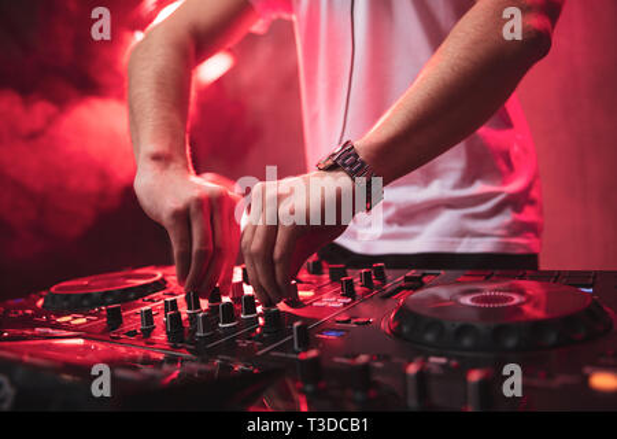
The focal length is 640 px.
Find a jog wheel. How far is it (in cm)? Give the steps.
Location: (103, 290)
Edges: (43, 302), (163, 279)
Size in pixels = √((163 − 43)² + (302 − 279)²) = 122 px
Real size ≈ 16.6 cm
Depth = focal length × real size ÷ size in pixels = 640 × 16.6 ÷ 122 = 87.1 cm
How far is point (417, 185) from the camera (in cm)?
110.4
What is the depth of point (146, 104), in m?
1.01
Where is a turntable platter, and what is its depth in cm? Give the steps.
Location: (498, 316)
Edges: (391, 318), (608, 316)
Size in pixels = √((608 − 391)² + (318 − 316)²) = 217 px
Real size ≈ 19.6 cm
Depth = focal length × real size ÷ size in pixels = 640 × 19.6 ÷ 217 = 57.8 cm
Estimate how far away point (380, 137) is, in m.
0.76
